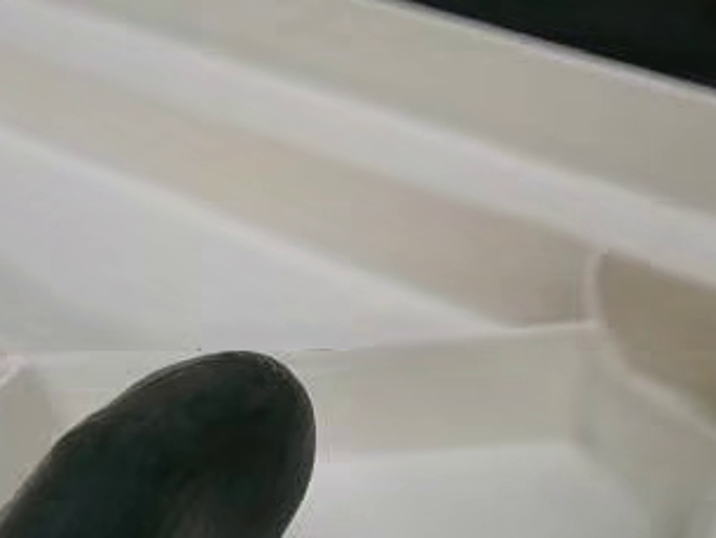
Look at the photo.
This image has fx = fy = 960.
Seen from the camera, point (94,197) lies at a depth of 23.8 centimetres.
Seen from the camera, point (279,499) lies at a depth of 9.1 centimetres.
Seen from the camera, point (499,375) lies at a depth of 17.2 centimetres.
Seen from the camera, point (396,125) lies at a depth of 22.8 centimetres.
Seen from the camera, point (513,429) lies at a depth of 16.9 centimetres.
Seen from the camera, point (174,221) lies at a depth of 22.9 centimetres.
Relative to the camera, point (223,225) sits at a depth of 22.5 centimetres.
